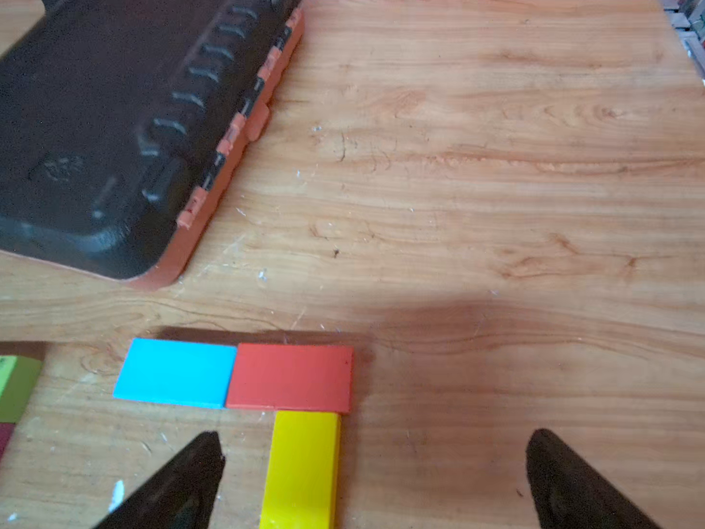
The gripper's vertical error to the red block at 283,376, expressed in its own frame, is 3 cm down.
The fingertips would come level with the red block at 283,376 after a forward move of 6 cm.
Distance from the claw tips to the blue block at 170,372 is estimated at 13 cm.
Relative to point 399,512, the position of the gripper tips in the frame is higher.
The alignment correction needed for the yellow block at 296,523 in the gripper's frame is 4 cm to the left and 7 cm down.
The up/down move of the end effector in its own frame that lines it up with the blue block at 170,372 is 3 cm down.
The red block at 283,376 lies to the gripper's left.
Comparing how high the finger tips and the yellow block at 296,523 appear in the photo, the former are higher.
